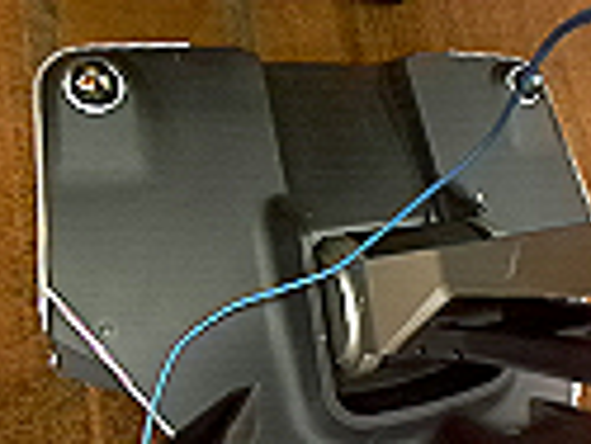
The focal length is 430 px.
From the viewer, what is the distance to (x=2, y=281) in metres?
0.63

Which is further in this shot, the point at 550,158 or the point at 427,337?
the point at 550,158

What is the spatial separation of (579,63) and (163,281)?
3.658 feet

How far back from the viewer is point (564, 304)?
270 millimetres

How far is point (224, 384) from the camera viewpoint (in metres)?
0.37

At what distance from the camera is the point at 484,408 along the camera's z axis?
431 mm

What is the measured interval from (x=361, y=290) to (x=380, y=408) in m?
0.13

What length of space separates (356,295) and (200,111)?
252 millimetres

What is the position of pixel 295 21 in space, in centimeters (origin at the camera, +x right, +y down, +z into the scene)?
(0.1, -38.4, 82.0)

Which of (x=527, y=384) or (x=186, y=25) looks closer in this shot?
(x=527, y=384)

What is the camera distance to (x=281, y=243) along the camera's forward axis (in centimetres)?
39.8

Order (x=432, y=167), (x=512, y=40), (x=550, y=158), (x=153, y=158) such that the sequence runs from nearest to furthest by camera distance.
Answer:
(x=153, y=158) → (x=432, y=167) → (x=550, y=158) → (x=512, y=40)

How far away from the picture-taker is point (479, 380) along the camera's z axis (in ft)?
1.38

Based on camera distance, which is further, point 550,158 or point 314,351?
point 550,158

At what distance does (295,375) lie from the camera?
0.37 meters

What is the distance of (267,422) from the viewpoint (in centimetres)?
36.5

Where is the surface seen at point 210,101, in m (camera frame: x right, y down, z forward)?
(-0.088, -0.125, 0.450)

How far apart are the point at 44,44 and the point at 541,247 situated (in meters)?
0.77

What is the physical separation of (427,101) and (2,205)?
0.61m

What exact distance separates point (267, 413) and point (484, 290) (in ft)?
0.74

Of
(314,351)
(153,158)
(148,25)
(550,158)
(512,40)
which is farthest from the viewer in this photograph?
(512,40)

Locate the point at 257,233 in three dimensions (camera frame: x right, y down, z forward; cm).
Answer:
(-3.6, 1.1, 41.2)

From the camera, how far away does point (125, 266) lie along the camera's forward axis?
38.6cm
